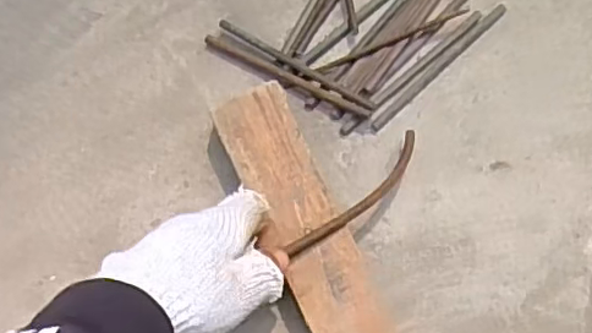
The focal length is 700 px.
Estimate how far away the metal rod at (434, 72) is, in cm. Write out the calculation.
Edge pixels: (368, 128), (502, 4)
True size ≈ 14.6 cm
Size in pixels = √((502 - 368)² + (128 - 4)²) = 183 px
Distance = focal length × true size / size in pixels = 700 × 14.6 / 183 = 55.8 cm
